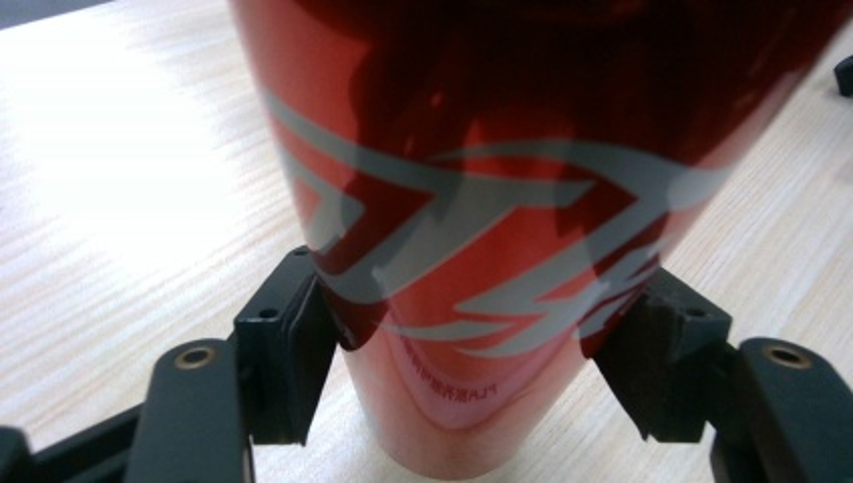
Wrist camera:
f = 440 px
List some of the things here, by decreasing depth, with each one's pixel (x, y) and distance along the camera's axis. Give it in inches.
1. black plastic object: [658, 355], 3.6 in
2. black plastic object: [286, 335], 3.4 in
3. black plastic object: [190, 427], 2.5 in

